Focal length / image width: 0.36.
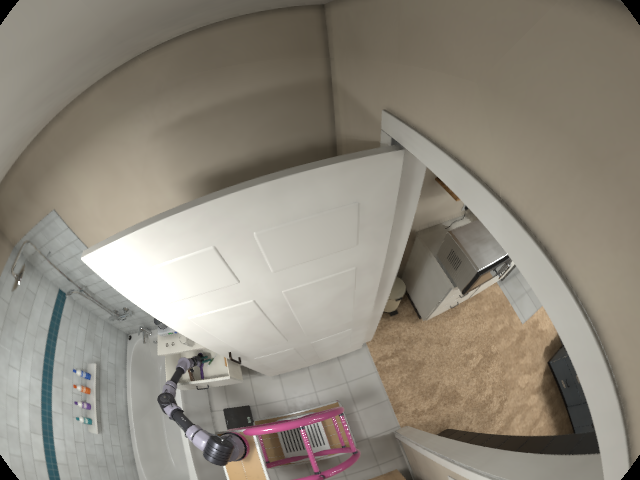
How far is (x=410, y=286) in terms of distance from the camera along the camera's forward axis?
2209 millimetres

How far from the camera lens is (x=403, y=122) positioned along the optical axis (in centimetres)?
46.7

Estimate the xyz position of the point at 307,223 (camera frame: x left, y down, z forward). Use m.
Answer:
(0.032, -0.043, 0.601)

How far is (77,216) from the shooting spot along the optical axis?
77.0 centimetres

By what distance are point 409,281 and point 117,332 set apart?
3056 mm

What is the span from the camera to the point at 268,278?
73.3 cm

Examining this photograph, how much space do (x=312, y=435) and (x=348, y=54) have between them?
229.9 cm

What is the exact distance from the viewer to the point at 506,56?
165mm

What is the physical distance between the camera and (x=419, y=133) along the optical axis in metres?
0.427

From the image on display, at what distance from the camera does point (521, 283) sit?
219.8 centimetres

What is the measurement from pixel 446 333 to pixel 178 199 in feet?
8.378

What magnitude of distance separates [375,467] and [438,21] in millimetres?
2613

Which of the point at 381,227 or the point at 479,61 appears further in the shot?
the point at 381,227

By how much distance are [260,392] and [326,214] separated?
2.075m

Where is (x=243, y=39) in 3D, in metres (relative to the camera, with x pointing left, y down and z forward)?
(0.275, -0.720, 0.581)

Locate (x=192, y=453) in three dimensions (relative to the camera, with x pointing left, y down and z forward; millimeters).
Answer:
(998, 1671, 1062)

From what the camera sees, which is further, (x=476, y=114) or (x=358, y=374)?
(x=358, y=374)

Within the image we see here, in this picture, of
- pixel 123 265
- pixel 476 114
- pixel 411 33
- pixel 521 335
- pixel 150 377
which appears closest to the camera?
pixel 476 114

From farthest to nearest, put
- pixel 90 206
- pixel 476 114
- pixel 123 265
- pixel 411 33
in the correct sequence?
pixel 90 206 → pixel 123 265 → pixel 411 33 → pixel 476 114

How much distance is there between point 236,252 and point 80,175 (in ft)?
3.221

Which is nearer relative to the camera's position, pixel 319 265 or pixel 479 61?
pixel 479 61

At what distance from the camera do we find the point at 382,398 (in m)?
1.732

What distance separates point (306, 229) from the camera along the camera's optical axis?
0.616 m
